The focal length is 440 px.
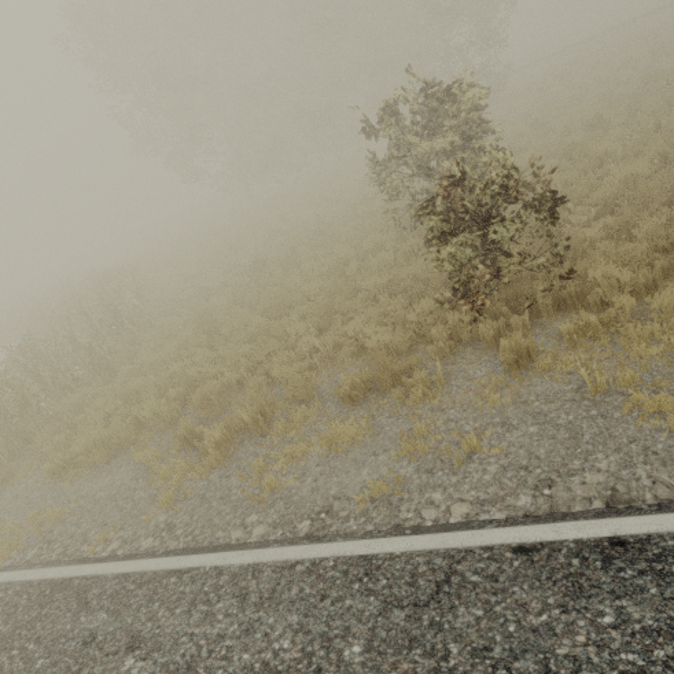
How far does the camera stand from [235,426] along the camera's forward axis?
7.25 m

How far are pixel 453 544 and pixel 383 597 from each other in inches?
29.3

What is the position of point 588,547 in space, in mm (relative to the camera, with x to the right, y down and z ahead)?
(1930, 1614, 3302)

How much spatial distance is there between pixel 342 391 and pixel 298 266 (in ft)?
26.8

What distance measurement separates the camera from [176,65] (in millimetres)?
33696

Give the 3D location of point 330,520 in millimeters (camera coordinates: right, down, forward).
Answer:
(-68, 2012, 4786)

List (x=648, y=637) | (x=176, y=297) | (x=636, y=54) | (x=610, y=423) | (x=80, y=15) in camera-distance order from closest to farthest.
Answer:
(x=648, y=637) → (x=610, y=423) → (x=176, y=297) → (x=636, y=54) → (x=80, y=15)

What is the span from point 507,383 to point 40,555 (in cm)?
704

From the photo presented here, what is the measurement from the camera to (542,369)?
17.8ft

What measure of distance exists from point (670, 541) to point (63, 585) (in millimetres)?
6446

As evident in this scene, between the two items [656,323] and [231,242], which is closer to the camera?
[656,323]

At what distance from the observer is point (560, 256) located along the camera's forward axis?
7381mm

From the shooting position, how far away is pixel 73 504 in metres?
7.36

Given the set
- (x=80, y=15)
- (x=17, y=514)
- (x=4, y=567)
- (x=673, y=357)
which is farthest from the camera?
(x=80, y=15)

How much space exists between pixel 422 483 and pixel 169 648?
112 inches

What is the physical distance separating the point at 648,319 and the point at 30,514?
32.1ft

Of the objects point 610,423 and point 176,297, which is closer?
point 610,423

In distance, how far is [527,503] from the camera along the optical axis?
397 centimetres

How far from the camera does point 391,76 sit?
31.3 metres

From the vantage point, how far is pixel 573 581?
3131 millimetres

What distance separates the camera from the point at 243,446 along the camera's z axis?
267 inches

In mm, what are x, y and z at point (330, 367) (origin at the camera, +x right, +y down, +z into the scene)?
(-114, 557, 7993)

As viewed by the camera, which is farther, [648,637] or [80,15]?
[80,15]
